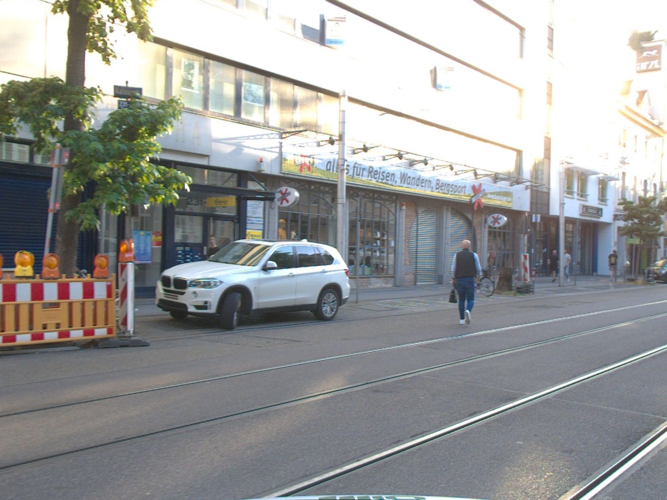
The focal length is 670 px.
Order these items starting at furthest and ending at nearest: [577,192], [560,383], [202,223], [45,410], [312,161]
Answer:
[577,192] → [312,161] → [202,223] → [560,383] → [45,410]

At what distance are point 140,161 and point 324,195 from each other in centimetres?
1307

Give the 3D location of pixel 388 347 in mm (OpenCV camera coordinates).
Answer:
(930, 1579, 11411)

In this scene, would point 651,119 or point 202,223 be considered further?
point 651,119

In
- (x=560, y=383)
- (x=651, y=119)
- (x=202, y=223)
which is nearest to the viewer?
(x=560, y=383)

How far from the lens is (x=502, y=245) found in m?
35.0

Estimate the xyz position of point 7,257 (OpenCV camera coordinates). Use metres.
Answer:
(-7.43, 0.16, 15.38)

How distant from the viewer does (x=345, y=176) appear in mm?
19662

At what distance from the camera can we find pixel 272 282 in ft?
46.5

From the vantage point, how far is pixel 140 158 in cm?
1112

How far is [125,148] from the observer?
11.3 meters

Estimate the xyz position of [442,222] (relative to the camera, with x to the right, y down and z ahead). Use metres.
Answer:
(4.95, -1.20, 30.45)

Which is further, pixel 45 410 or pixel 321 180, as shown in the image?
pixel 321 180

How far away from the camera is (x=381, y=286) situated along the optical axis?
2679 cm

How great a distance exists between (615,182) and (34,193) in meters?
40.9

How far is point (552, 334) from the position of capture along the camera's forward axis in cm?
1381

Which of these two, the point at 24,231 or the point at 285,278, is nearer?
the point at 285,278

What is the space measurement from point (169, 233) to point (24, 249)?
13.0ft

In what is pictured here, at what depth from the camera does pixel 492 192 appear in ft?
107

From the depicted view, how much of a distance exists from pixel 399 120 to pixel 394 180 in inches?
96.3

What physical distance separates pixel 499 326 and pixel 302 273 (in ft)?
15.0

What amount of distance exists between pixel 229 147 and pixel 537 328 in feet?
33.0

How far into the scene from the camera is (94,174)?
10.9 metres
